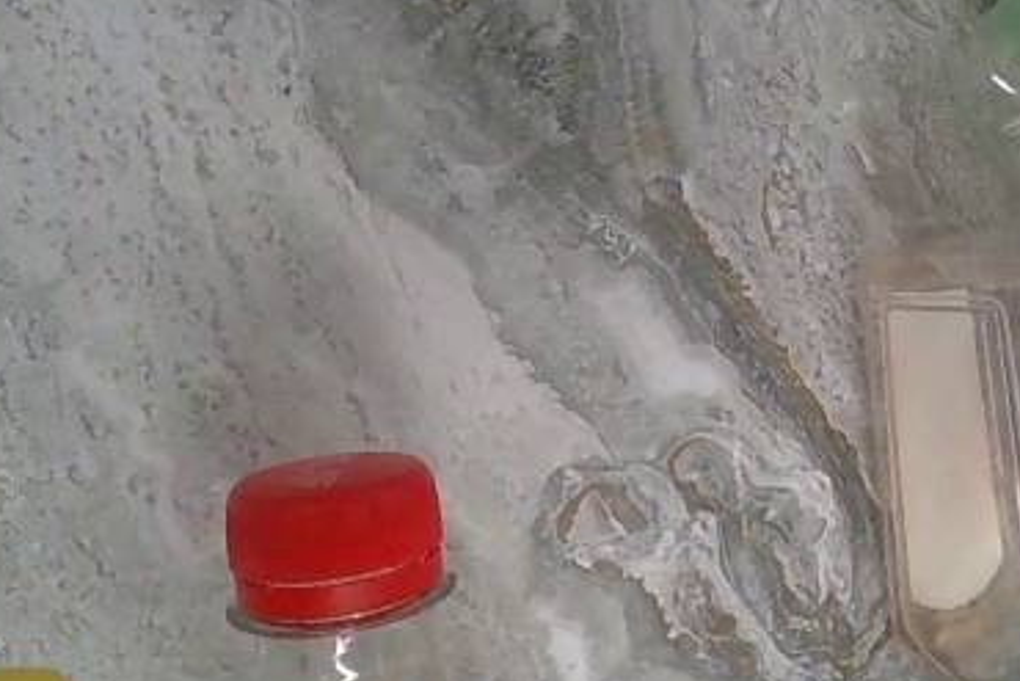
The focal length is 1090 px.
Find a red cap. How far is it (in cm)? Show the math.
Pixel: (337, 536)
Opposite edges: (227, 550), (441, 529)
Size in pixels = √((441 - 227)² + (550 - 529)²) = 215 px
Physical size ≈ 2.9 cm
Distance from the camera = focal length · physical size / size in pixels = 1090 · 2.9 / 215 = 14.7 cm
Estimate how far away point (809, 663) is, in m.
0.241
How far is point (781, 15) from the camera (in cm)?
23.1
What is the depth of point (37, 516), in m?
0.165
